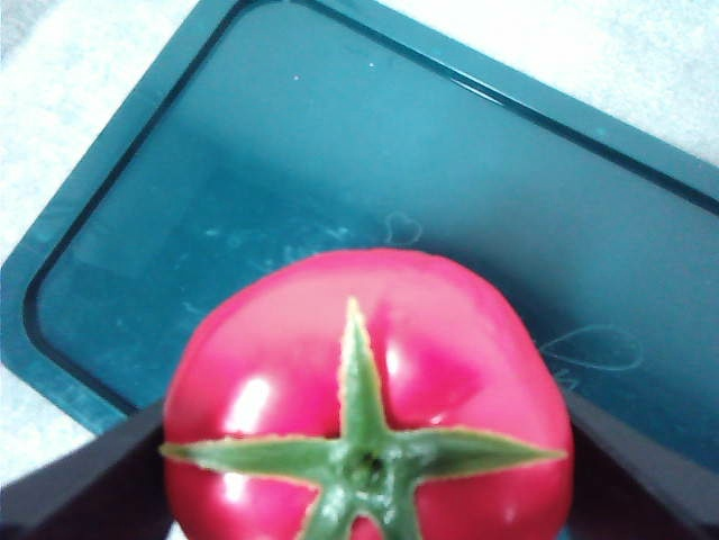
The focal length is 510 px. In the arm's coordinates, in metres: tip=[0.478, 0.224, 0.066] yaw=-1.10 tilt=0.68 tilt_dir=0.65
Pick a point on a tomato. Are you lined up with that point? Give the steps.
Tomato: at (461, 370)
Spot straight below the gripper: (372, 390)
Gap right in the image ≈ 0.019 m
Gap up in the image ≈ -0.001 m
Image right, in the arm's axes = (cos(yaw), sin(yaw)) = (cos(-1.10), sin(-1.10)) = (0.454, -0.891)
Image up, in the arm's axes = (-sin(yaw), cos(yaw)) = (0.891, 0.454)
Move = gap right × image right + gap up × image up = 0.019 × (0.454, -0.891) + (-0.001) × (0.891, 0.454) = (0.008, -0.017) m
Target = tip + move = (0.478, 0.224) + (0.008, -0.017) = (0.486, 0.207) m
Length of the move = √(0.008² + (-0.017)²) = 0.019 m
Lined up (within 0.02 m)? 0.019 < 0.02, so yes
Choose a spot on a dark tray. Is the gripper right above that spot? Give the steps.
Dark tray: at (293, 129)
Spot straight below the gripper: (372, 390)
Gap right in the image ≈ -0.028 m
Gap up in the image ≈ 0.080 m
Image right, in the arm's axes = (cos(yaw), sin(yaw)) = (cos(-1.10), sin(-1.10)) = (0.454, -0.891)
Image up, in the arm's axes = (-sin(yaw), cos(yaw)) = (0.891, 0.454)
Move = gap right × image right + gap up × image up = -0.028 × (0.454, -0.891) + 0.080 × (0.891, 0.454) = (0.059, 0.061) m
Target = tip + move = (0.478, 0.224) + (0.059, 0.061) = (0.537, 0.285) m
Length of the move = √(0.059² + 0.061²) = 0.085 m
Lined up (within 0.02 m)? 0.085 ≥ 0.02, so no
